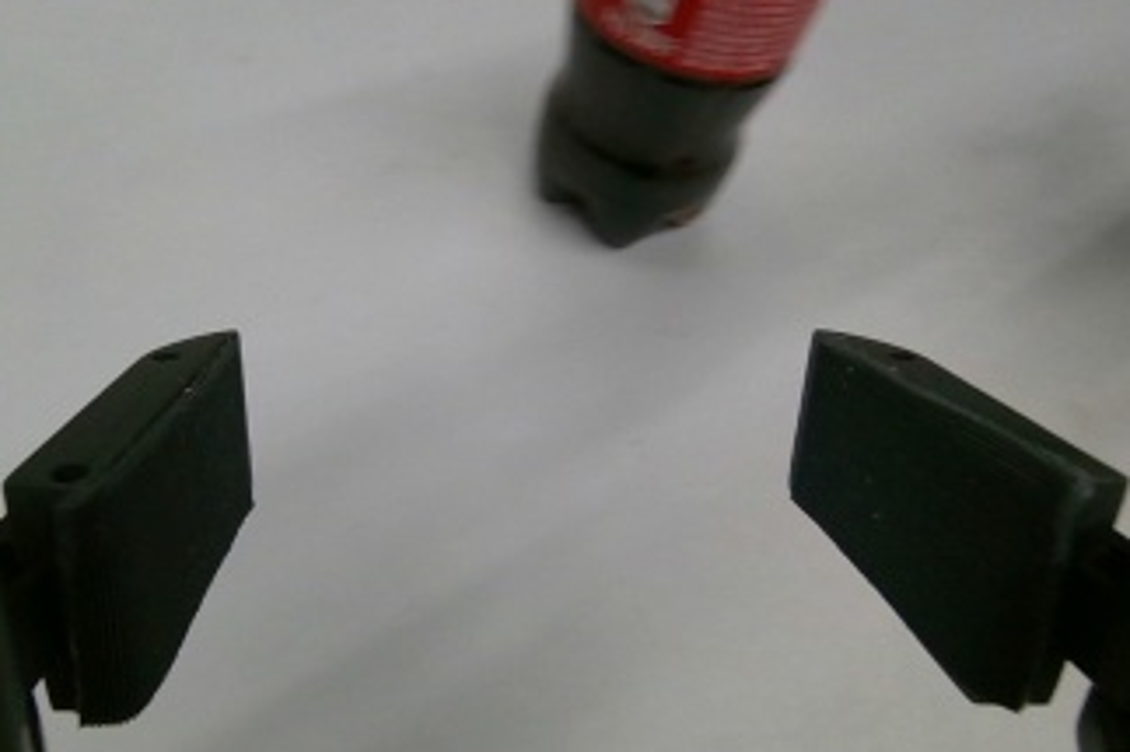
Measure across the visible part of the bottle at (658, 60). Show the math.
True size: about 5.3 cm
Opposite edges: (574, 15), (749, 110)
Size in the image = sqrt((749 - 574)^2 + (110 - 15)^2) = 199 px
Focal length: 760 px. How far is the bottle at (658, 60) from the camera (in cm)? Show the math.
Depth = focal length * true size / size in the image = 760 * 5.3 / 199 = 20.2 cm
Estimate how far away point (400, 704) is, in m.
0.158
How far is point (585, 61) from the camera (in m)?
0.202
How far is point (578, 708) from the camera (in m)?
0.162
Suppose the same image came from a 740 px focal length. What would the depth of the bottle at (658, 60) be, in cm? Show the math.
Depth = focal length * true size / size in the image = 740 * 5.3 / 199 = 19.7 cm
